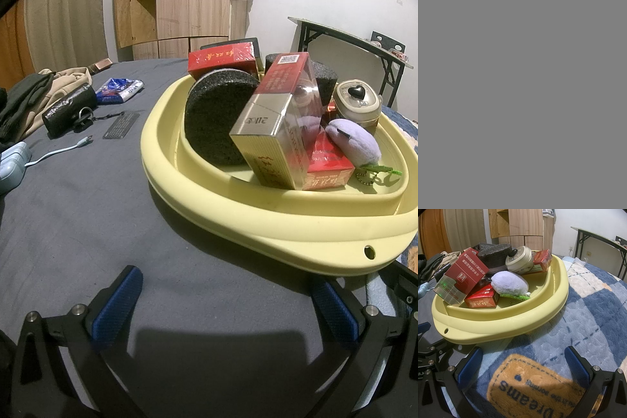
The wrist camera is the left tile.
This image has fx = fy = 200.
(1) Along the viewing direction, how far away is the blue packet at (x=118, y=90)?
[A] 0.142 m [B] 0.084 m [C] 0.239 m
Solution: [C]
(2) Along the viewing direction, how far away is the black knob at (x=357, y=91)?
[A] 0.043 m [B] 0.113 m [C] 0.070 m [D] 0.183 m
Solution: [B]
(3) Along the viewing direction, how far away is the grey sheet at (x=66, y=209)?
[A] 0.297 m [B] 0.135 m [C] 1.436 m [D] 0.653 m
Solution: [B]
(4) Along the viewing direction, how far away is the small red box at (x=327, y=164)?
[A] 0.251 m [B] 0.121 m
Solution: [B]
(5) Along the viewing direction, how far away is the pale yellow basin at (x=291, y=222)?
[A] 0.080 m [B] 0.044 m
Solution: [A]
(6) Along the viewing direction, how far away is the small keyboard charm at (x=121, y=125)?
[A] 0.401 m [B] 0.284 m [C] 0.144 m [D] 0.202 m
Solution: [D]
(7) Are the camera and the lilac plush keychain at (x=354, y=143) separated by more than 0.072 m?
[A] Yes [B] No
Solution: [A]
